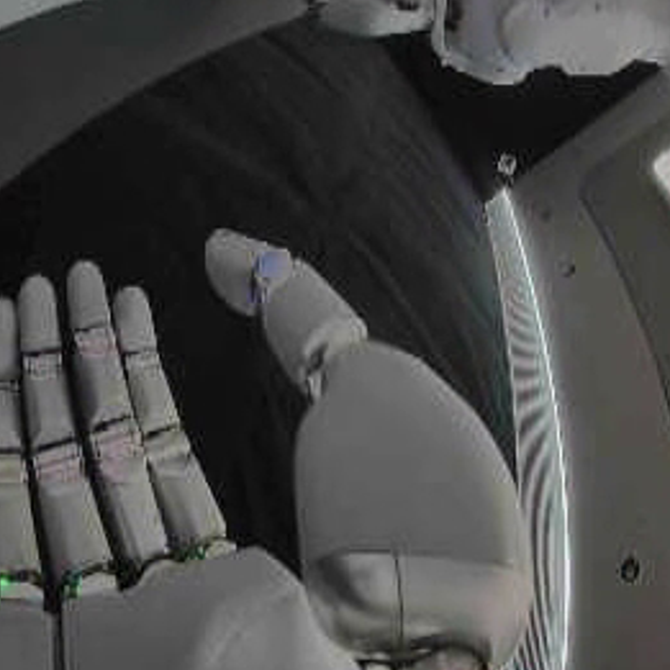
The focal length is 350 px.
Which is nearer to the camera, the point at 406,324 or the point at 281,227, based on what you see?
the point at 281,227

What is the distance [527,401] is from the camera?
6.192 ft

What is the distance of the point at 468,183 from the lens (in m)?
2.691

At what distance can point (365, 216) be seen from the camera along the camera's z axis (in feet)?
4.023

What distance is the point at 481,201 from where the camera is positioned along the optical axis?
2.869 meters

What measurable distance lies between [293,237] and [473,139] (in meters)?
2.359

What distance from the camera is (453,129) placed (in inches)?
102.91

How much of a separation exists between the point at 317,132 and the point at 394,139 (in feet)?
2.257

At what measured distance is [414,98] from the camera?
2.353 m

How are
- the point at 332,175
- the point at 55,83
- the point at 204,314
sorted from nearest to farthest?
the point at 55,83 < the point at 204,314 < the point at 332,175

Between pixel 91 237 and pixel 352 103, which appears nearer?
pixel 91 237

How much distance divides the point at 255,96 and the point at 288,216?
1.243 feet

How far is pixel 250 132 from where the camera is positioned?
35.95 inches

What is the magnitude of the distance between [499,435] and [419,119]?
165.1 centimetres

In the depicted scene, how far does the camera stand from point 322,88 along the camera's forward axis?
1.342 metres

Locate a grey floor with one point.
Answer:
(617, 383)

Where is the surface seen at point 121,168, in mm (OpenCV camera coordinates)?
(-415, -283, 583)

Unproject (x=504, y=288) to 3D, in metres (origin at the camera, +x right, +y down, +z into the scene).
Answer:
(1.214, -0.262, 2.385)
